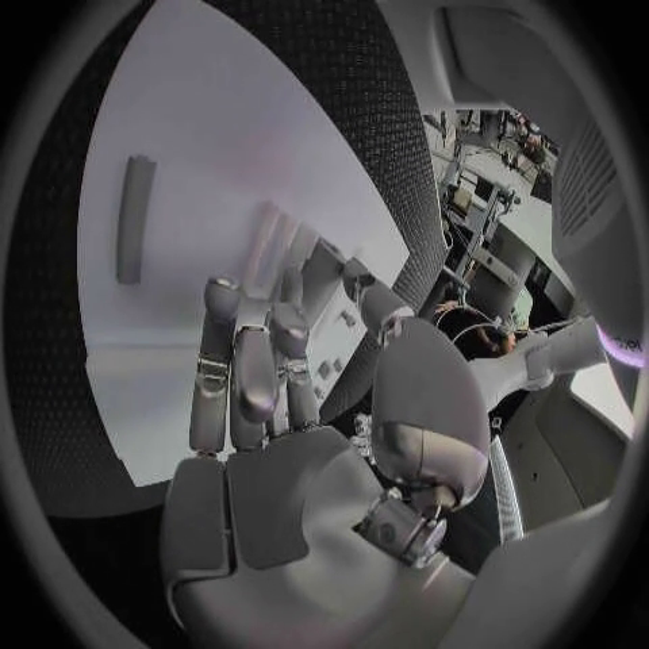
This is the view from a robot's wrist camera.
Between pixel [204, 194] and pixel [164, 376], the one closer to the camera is pixel [204, 194].
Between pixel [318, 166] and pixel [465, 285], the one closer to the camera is pixel [318, 166].
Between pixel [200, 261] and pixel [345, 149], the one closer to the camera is pixel [200, 261].
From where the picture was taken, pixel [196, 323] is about 11.7 centimeters away.
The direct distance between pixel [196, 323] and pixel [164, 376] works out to 5.0 centimeters.
